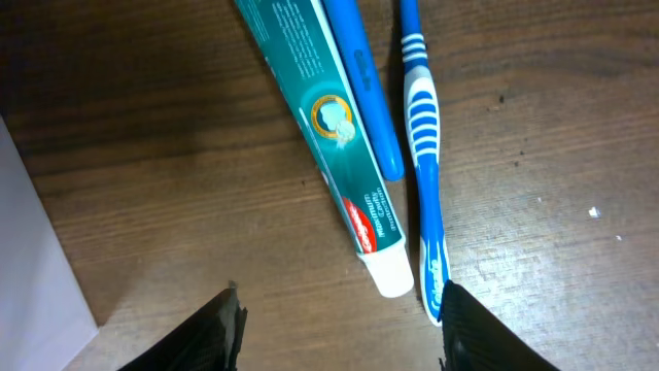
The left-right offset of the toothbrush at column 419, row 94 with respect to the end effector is 3.5 cm to the right.
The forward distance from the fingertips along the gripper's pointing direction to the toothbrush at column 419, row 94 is 5.6 cm.
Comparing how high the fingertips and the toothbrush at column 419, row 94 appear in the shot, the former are lower.
